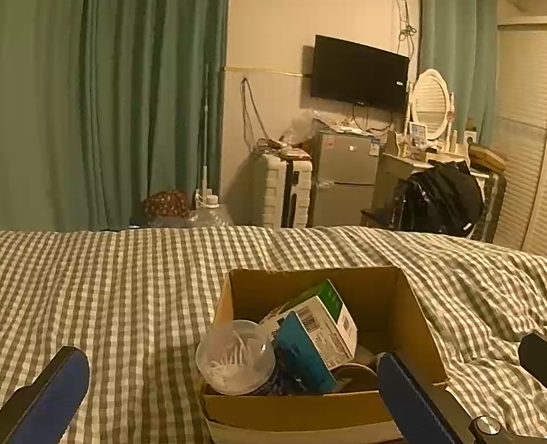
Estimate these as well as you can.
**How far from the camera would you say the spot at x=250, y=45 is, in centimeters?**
210.7 cm

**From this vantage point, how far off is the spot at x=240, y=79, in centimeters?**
216.5 cm

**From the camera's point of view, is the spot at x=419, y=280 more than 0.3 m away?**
yes

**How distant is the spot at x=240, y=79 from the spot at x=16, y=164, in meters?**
1.492 m

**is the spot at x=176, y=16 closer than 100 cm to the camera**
no

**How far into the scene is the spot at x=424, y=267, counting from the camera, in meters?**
0.619 m

